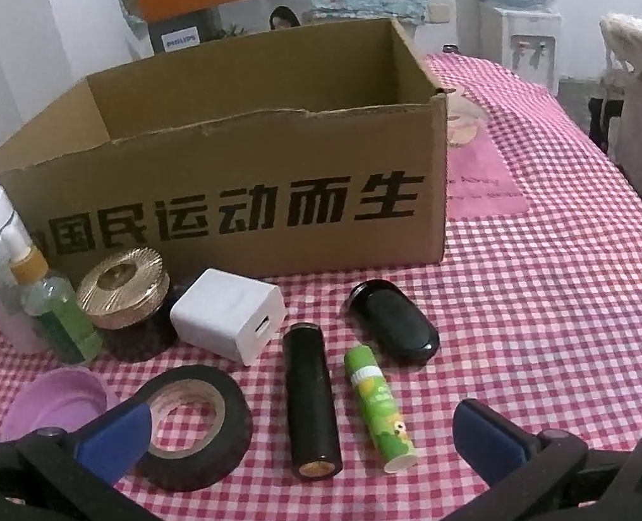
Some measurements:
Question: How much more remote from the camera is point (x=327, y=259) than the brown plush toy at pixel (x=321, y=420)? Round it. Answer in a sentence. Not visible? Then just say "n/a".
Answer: n/a

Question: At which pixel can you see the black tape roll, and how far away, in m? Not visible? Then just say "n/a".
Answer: (x=193, y=427), 0.22 meters

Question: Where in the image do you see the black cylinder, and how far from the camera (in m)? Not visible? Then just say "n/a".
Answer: (x=311, y=412), 0.20 meters

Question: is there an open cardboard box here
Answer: Yes

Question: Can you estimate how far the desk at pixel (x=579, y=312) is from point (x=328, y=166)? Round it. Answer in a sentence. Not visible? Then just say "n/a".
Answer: distance from point (x=328, y=166) to the desk at pixel (x=579, y=312) is roughly 0.16 meters

